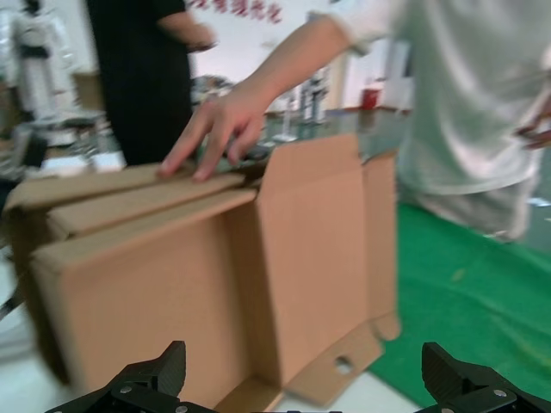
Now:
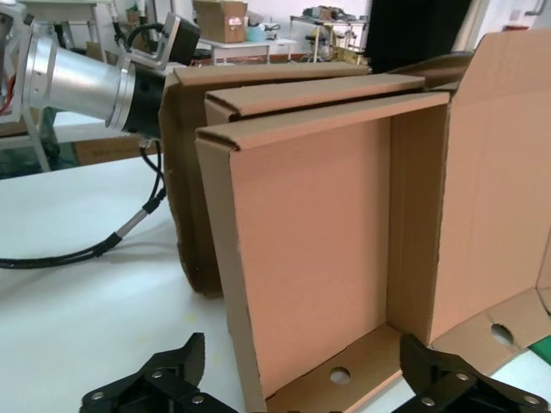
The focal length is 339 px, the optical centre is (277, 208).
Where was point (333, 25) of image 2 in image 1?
[219, 92]
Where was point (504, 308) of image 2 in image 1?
[345, 341]
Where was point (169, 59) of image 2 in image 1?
[22, 164]
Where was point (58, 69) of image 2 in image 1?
out of view
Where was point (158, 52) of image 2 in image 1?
[9, 161]
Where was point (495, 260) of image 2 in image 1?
[328, 304]
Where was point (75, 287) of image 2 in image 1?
out of view
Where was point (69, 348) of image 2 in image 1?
out of view
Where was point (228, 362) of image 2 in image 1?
out of view
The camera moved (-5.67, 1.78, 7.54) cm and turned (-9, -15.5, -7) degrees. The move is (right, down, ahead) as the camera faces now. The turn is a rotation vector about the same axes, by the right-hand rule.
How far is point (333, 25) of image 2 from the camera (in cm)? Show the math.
Match in image 1: (219, 92)
Lens distortion: small
Corrected for the turn = (219, 92) rotated by (9, 15.5, 7) degrees = (330, 28)
Disparity in x = 330 - 333 = -3 px, too small to triangulate
Depth by eye ~ 398.4 cm
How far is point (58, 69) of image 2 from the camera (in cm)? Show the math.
Match in image 1: out of view, so can't triangulate
Depth by eye ~ 30.8 cm
